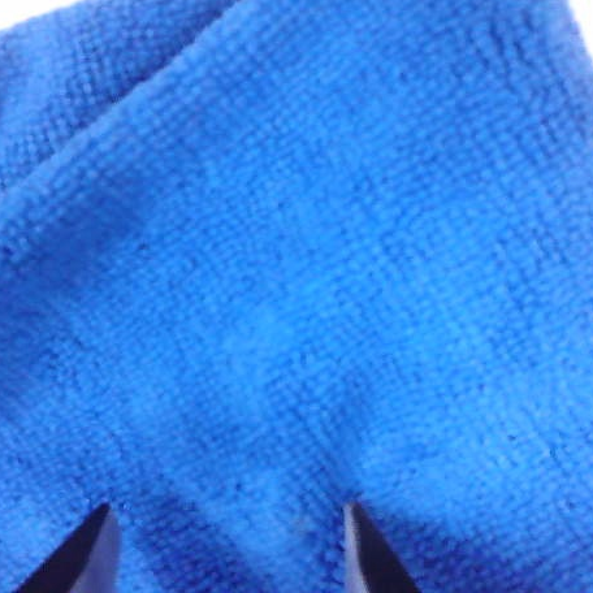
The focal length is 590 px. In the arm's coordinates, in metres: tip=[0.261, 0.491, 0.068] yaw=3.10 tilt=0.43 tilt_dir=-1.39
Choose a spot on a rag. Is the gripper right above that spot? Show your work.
Rag: at (278, 268)
Spot straight below the gripper: (244, 473)
Offset right in the image ≈ 0.005 m
Offset up in the image ≈ 0.038 m
Image right, in the arm's axes = (cos(yaw), sin(yaw)) = (cos(3.10), sin(3.10)) = (-0.999, 0.042)
Image up, in the arm's axes = (-sin(yaw), cos(yaw)) = (-0.042, -0.999)
Move = offset right · image right + offset up · image up = 0.005 · (-0.999, 0.042) + 0.038 · (-0.042, -0.999) = (-0.007, -0.038) m
Goal = tip + move = (0.261, 0.491) + (-0.007, -0.038) = (0.254, 0.453) m
Length of the move = √((-0.007)² + (-0.038)²) = 0.039 m
Lined up (within 0.02 m)? 0.039 ≥ 0.02, so no
